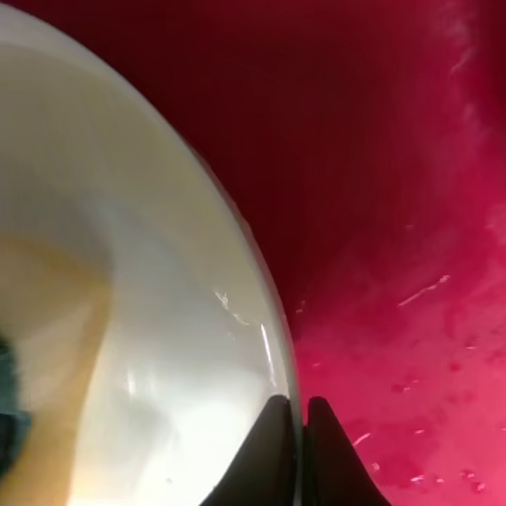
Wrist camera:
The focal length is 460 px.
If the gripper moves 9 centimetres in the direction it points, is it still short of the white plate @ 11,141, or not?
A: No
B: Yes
A
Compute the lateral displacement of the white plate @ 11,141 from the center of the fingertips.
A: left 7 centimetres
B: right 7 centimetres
A
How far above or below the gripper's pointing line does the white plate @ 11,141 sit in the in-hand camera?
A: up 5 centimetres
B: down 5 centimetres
A
